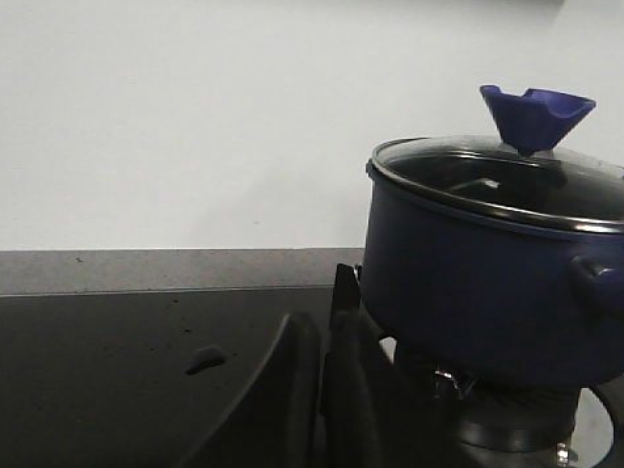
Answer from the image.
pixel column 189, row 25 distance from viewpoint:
529 millimetres
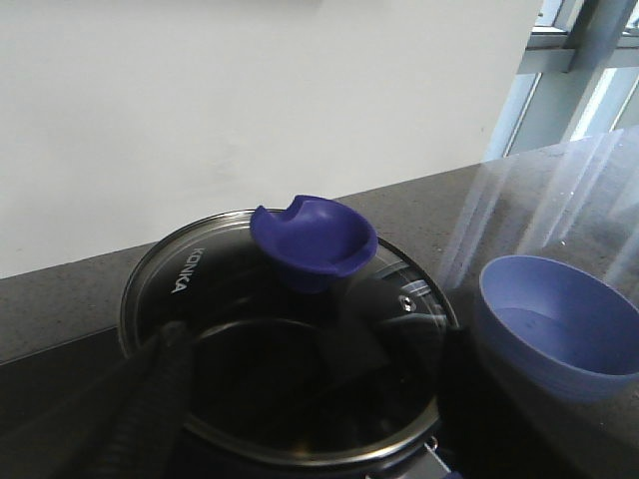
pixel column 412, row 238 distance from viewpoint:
594 millimetres
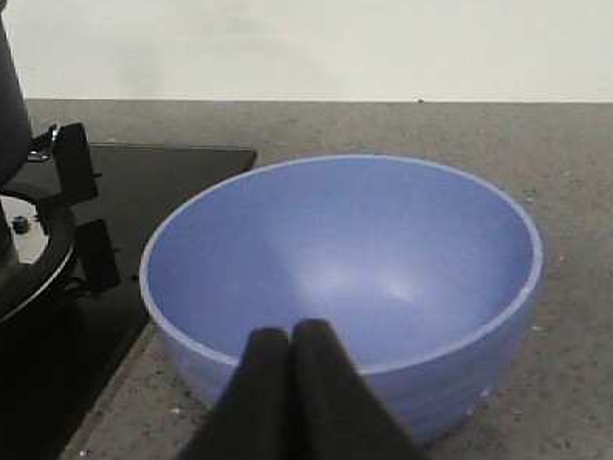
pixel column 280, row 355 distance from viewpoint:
102 millimetres
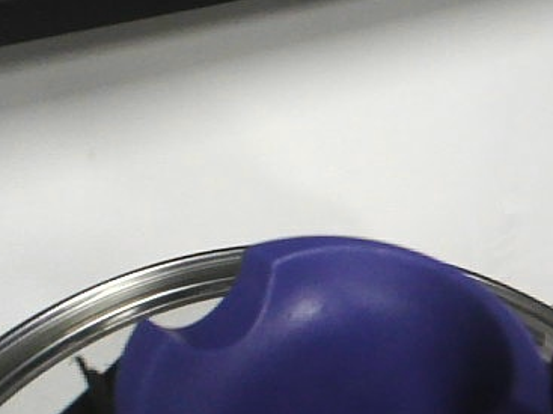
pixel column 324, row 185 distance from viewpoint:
429 millimetres
